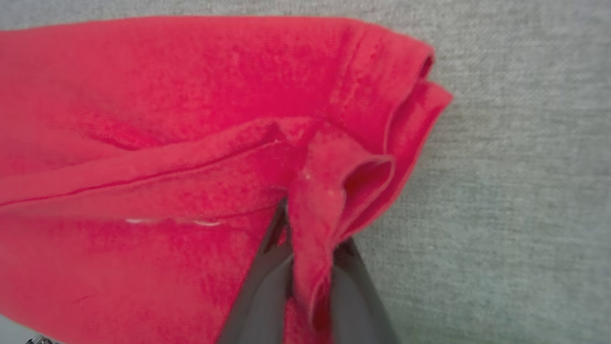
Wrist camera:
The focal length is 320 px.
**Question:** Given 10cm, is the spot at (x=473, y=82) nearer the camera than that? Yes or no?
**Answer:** Yes.

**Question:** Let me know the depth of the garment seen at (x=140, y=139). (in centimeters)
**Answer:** 10.7cm.

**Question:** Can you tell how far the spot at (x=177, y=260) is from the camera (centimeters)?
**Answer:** 11.0cm.

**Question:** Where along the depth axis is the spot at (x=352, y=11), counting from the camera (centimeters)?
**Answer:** 8.7cm.

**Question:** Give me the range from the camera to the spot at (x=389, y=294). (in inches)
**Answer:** 3.7in.

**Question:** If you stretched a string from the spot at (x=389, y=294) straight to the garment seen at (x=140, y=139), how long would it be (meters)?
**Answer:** 0.095m.

